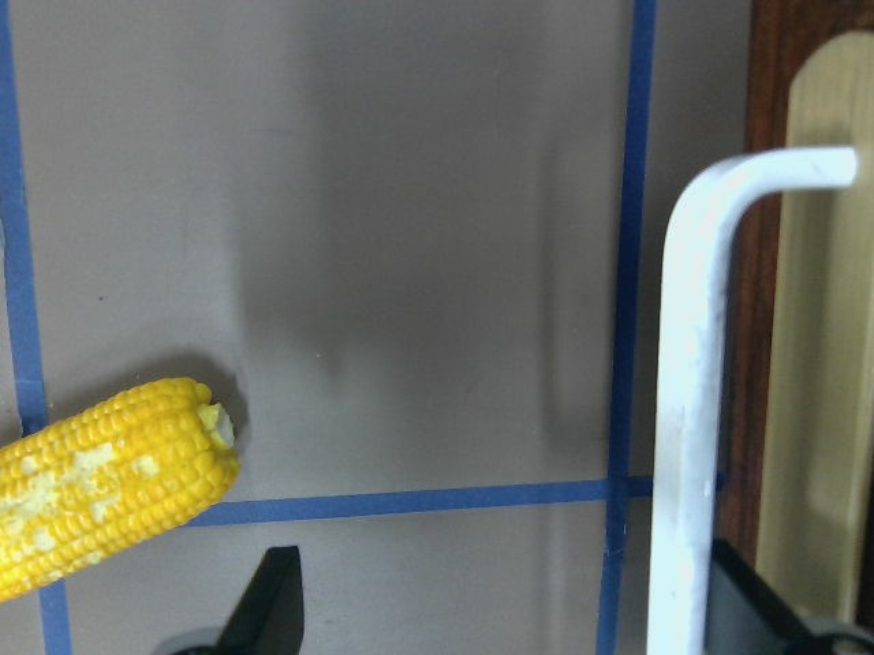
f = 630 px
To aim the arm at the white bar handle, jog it 0.04 meters right and 0.08 meters up.
